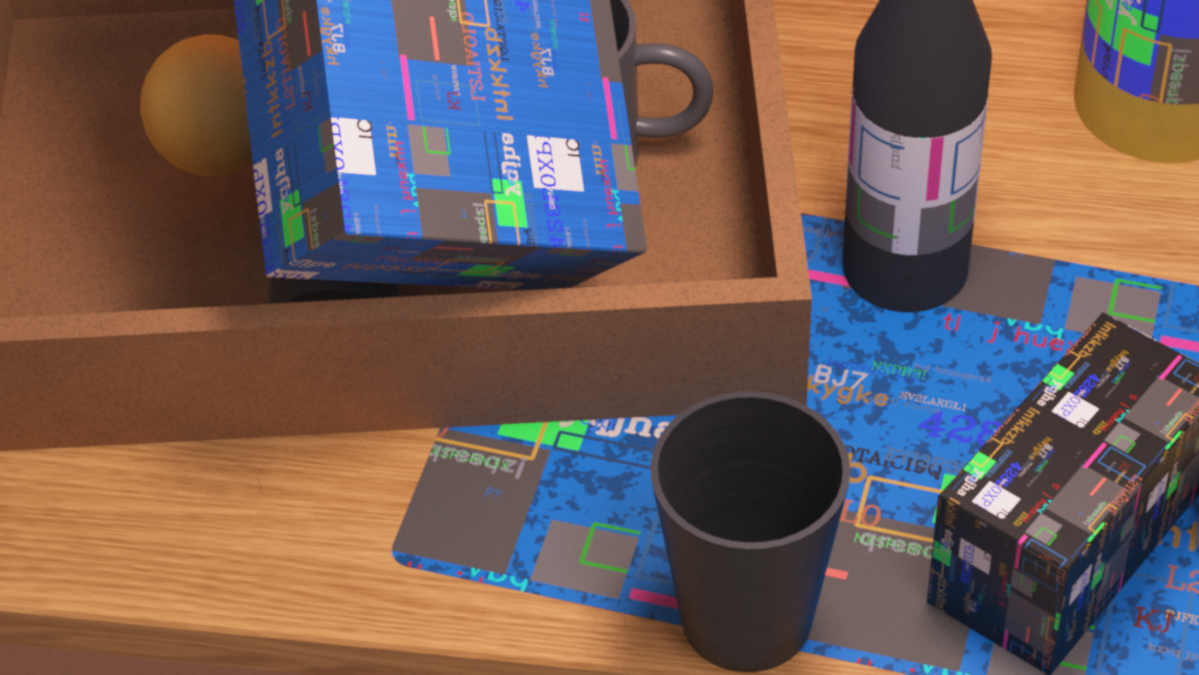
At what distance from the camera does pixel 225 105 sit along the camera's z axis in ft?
4.176

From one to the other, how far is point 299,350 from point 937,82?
300 millimetres

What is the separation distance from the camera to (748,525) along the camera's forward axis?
1173 millimetres

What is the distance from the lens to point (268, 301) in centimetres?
124.8

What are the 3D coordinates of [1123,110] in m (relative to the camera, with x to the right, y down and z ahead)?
(0.254, -0.110, 1.333)

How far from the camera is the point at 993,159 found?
135.2 cm

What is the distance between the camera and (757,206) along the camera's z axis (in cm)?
130.7

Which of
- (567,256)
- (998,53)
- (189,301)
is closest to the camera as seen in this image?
(567,256)

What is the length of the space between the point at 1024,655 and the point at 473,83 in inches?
13.19

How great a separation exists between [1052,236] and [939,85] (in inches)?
6.52

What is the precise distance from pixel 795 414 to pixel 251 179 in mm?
358

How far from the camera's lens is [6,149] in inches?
53.94

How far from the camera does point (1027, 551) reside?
1.105m

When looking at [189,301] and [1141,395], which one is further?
[189,301]

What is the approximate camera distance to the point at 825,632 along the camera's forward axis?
1.171m

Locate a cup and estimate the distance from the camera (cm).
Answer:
[748,496], 116.1 cm

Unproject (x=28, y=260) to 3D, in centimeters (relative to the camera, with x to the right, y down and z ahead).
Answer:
(-27.4, -3.7, 132.0)

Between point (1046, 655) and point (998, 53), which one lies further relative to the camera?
point (998, 53)
